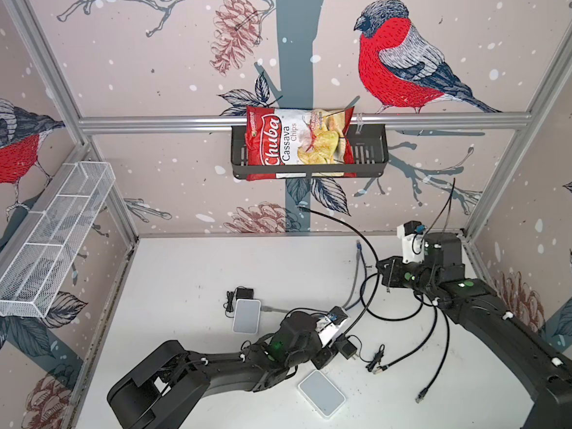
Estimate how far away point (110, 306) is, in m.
1.115
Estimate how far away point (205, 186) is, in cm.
115.4
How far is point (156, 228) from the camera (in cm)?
127.9
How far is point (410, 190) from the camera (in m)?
1.170
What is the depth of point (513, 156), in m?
1.034
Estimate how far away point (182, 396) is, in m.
0.463
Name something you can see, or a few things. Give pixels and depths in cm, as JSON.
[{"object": "black adapter with bundled cord", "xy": [240, 293], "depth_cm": 105.1}, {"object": "red cassava chips bag", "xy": [275, 135], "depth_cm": 90.7}]
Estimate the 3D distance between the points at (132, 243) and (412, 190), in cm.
99.2
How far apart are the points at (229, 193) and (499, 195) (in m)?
0.872
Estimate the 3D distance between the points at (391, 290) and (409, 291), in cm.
5.4
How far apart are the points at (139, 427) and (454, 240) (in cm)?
58.9
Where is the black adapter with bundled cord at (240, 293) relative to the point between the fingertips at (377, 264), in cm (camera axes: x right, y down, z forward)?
-35.6, 8.4, 18.3
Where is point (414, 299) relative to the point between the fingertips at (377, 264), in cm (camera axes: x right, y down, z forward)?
5.4, 7.6, -9.8
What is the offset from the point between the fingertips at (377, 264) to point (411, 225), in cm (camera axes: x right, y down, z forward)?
4.6, -8.6, -10.0
